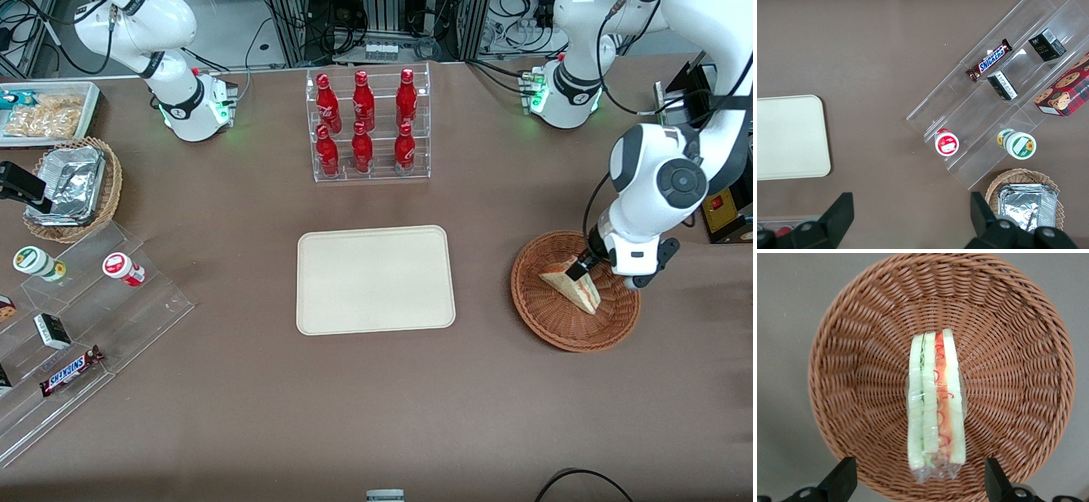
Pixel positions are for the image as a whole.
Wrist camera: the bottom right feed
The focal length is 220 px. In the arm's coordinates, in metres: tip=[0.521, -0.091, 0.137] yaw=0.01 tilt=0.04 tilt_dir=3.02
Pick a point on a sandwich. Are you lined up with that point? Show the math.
Sandwich: pixel (935, 405)
Going straight down, the gripper lands at: (924, 453)
Gap right in the picture ≈ 0.009 m
Gap up in the picture ≈ 0.034 m
Picture right, in the arm's axes = (cos(yaw), sin(yaw)) = (cos(0.01), sin(0.01)) = (1.000, 0.010)
Picture up, in the arm's axes = (-sin(yaw), cos(yaw)) = (-0.010, 1.000)
Move = gap right × picture right + gap up × picture up = 0.009 × (1.000, 0.010) + 0.034 × (-0.010, 1.000) = (0.009, 0.034) m
Target = tip + move = (0.521, -0.091) + (0.009, 0.034) = (0.530, -0.057) m
Distance to move = √(0.009² + 0.034²) = 0.035 m
Lined up (within 0.02 m)? 0.035 ≥ 0.02, so no
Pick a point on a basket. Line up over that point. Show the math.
Basket: pixel (1027, 365)
Going straight down, the gripper lands at: (924, 453)
Gap right in the picture ≈ 0.119 m
Gap up in the picture ≈ 0.064 m
Picture right, in the arm's axes = (cos(yaw), sin(yaw)) = (cos(0.01), sin(0.01)) = (1.000, 0.010)
Picture up, in the arm's axes = (-sin(yaw), cos(yaw)) = (-0.010, 1.000)
Move = gap right × picture right + gap up × picture up = 0.119 × (1.000, 0.010) + 0.064 × (-0.010, 1.000) = (0.118, 0.065) m
Target = tip + move = (0.521, -0.091) + (0.118, 0.065) = (0.639, -0.026) m
Distance to move = √(0.118² + 0.065²) = 0.135 m
Lined up before moving (within 0.02 m)? 0.135 ≥ 0.02, so no
